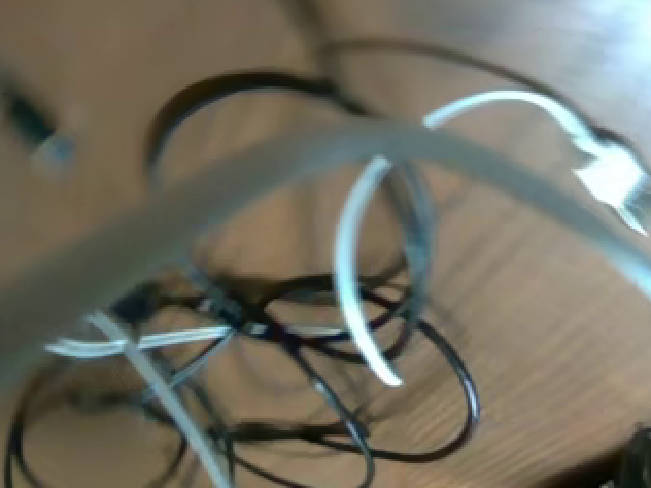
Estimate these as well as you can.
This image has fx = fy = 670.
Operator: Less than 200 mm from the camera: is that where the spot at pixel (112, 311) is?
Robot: No.
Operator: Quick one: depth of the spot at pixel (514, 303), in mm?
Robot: 271 mm from the camera.
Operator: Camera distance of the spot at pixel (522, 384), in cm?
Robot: About 30.7 cm from the camera.
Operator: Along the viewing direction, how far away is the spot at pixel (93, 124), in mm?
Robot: The camera is 257 mm from the spot at pixel (93, 124).
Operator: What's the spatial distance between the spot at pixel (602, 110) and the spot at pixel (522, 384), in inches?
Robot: Just about 5.8 in.
